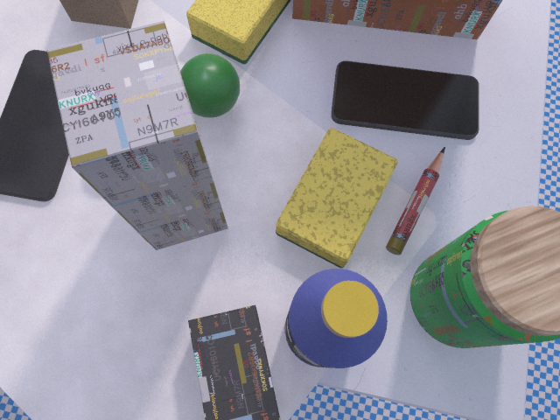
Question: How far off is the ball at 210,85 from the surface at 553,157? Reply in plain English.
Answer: Somewhere around 134 centimeters.

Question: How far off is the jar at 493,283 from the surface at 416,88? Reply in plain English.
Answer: Somewhere around 26 centimeters.

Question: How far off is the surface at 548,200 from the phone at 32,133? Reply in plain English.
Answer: Somewhere around 138 centimeters.

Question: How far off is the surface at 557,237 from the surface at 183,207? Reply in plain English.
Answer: Somewhere around 25 centimeters.

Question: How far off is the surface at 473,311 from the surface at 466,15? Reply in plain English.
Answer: Somewhere around 32 centimeters.

